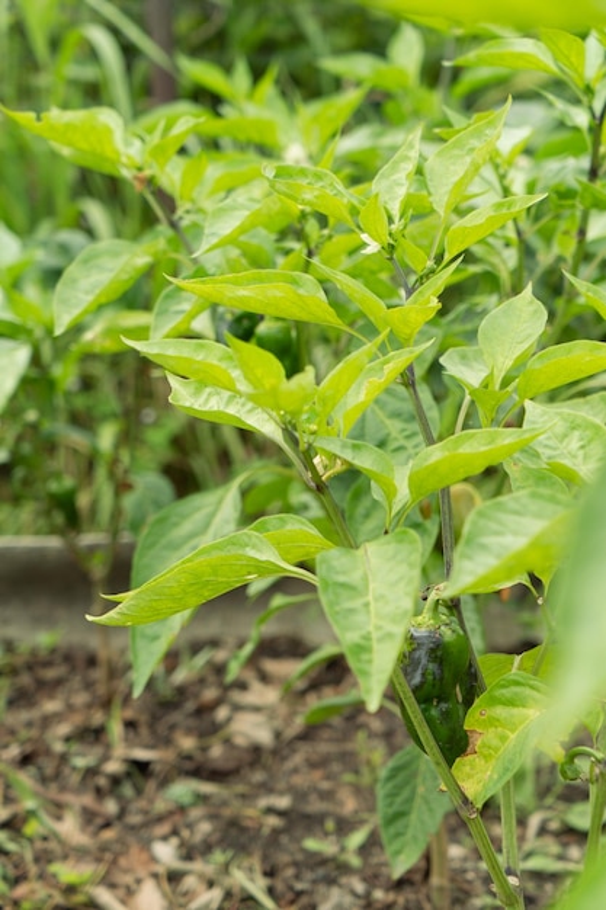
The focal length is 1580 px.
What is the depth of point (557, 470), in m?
0.76
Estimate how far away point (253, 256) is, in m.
1.01
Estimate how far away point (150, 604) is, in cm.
75.9
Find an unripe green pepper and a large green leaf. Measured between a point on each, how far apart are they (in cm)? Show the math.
Unripe green pepper: pixel (439, 678), depth ≈ 80.9 cm
Large green leaf: pixel (202, 580), depth ≈ 75.0 cm
Offset in the image plane ≈ 12.9 cm
Depth offset = 80.9 - 75.0 = 5.9 cm
Distance = √(offset in the image plane² + depth offset²) = √(12.9² + 5.9²) = 14.2 cm
